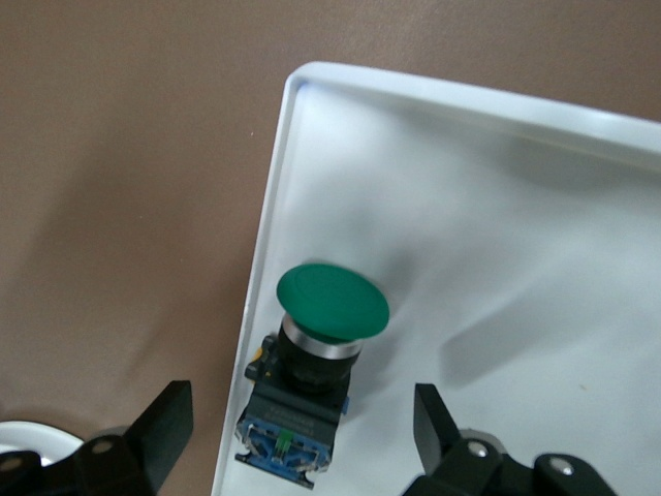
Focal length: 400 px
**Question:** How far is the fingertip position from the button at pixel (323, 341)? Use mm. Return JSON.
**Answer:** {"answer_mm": 25}

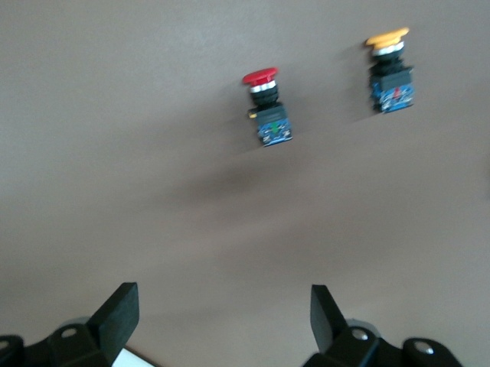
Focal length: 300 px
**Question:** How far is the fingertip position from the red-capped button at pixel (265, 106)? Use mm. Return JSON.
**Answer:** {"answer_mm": 214}

